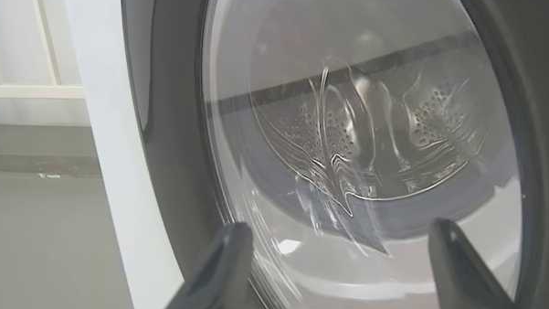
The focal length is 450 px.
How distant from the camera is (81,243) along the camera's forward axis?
3.744ft

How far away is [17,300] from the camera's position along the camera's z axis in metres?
0.95

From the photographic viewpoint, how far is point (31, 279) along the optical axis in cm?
101.9

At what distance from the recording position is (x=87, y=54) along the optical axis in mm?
479

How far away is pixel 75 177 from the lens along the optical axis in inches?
59.52

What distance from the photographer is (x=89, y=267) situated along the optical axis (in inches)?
41.02

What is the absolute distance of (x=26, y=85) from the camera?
1.50m
